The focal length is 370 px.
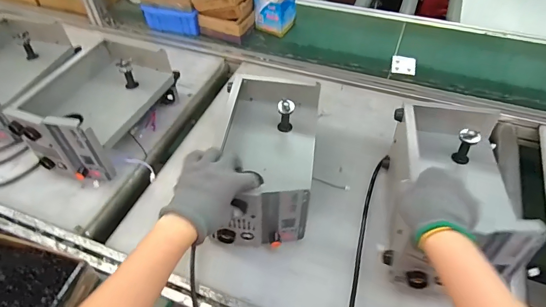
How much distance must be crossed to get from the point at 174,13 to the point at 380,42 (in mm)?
587

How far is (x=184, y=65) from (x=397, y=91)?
573 mm

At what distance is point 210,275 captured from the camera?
2.027 feet

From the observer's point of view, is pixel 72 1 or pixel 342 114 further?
pixel 72 1

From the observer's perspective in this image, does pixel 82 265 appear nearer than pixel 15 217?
Yes

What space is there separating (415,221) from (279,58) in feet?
2.266

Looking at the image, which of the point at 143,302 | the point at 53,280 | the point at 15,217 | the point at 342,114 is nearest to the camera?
the point at 143,302

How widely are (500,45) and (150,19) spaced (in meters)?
1.012

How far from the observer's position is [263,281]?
0.617m

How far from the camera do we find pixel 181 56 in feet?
3.555

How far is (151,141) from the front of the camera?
2.699 feet

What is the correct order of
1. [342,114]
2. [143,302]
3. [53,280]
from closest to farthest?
[143,302]
[53,280]
[342,114]

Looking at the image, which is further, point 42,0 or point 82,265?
point 42,0

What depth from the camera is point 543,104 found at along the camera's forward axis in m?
0.871

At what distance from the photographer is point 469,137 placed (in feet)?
1.992

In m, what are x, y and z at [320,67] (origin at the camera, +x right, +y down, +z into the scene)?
(0.128, -0.229, 0.984)

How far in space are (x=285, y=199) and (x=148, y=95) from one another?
42.8cm

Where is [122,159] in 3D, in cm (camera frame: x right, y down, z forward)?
(-31.1, 1.2, 76.2)

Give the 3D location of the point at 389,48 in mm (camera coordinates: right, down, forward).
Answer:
(316, -282, 997)

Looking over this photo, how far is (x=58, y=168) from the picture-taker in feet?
2.444

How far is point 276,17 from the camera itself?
1.028m

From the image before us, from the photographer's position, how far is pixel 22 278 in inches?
21.85

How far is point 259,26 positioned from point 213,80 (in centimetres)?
22.4
